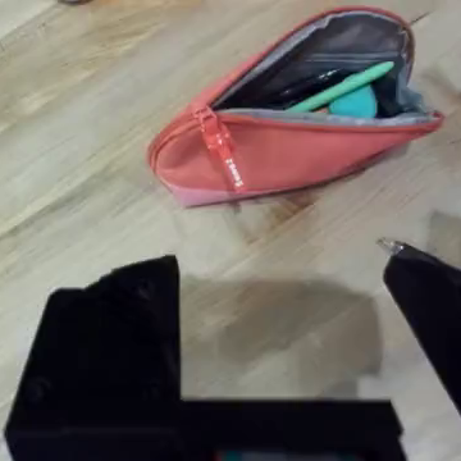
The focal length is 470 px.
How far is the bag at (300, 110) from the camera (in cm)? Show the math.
Physical size ≈ 22.8 cm
Edge pixels: (162, 181), (412, 54)
Apparent size = √((412 − 162)² + (181 − 54)²) = 280 px
Distance from the camera = focal length × physical size / apparent size = 470 × 22.8 / 280 = 38.3 cm
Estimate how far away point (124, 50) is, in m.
0.466
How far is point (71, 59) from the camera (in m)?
0.471
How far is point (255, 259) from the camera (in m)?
0.415
